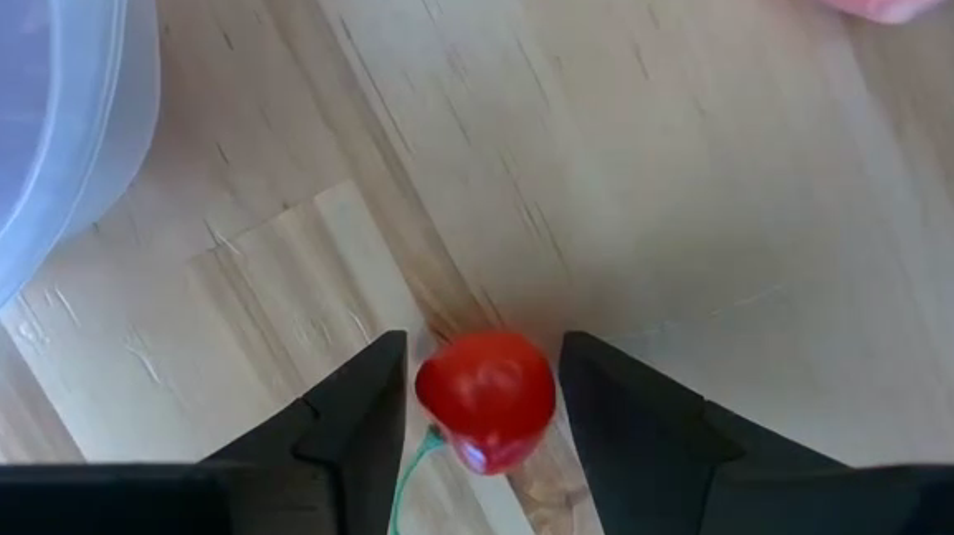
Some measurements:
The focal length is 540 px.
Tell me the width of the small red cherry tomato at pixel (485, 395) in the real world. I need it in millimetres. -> ~23 millimetres
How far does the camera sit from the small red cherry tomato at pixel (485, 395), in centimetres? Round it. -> ~9 centimetres
